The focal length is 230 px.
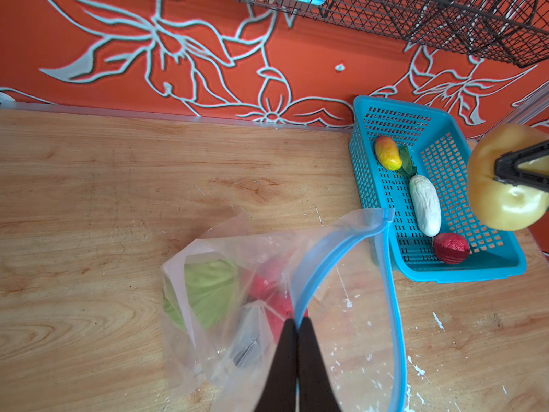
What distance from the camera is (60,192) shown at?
0.390 metres

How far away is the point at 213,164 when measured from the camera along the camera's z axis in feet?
1.504

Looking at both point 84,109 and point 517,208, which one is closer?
point 517,208

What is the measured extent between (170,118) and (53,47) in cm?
18.1

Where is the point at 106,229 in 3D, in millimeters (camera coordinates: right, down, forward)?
(-253, 32, 378)

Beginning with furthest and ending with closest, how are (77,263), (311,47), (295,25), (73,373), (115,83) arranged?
(115,83)
(311,47)
(295,25)
(77,263)
(73,373)

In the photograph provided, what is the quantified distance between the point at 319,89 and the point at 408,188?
29.8cm

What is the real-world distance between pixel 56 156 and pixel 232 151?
0.281m

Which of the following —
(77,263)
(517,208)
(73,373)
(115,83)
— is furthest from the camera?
(115,83)

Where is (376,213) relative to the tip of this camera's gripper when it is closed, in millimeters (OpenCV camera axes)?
(70, -42, 74)

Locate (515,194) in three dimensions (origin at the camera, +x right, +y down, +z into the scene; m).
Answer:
(0.209, -0.009, 0.180)

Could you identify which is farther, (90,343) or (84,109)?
(84,109)

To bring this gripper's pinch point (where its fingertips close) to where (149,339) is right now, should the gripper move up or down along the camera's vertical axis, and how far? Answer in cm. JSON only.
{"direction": "down", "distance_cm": 11.7}

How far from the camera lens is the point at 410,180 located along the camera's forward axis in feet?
1.643

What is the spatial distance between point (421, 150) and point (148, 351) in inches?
26.17

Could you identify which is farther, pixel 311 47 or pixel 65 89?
pixel 65 89

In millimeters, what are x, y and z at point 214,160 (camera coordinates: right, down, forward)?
(-114, -84, 462)

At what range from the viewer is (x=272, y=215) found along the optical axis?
43.4 cm

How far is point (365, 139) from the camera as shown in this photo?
1.410 feet

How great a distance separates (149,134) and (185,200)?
0.498ft

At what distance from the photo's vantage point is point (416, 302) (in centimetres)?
40.8

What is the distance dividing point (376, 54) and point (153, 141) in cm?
46.0

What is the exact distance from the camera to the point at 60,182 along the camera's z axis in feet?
1.304

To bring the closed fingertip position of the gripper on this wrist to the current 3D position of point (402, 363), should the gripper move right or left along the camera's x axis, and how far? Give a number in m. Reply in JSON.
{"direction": "right", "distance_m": 0.079}

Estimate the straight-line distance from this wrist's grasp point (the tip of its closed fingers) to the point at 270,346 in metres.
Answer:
0.224

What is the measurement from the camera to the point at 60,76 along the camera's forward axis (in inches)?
16.87

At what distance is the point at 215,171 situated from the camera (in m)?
0.453
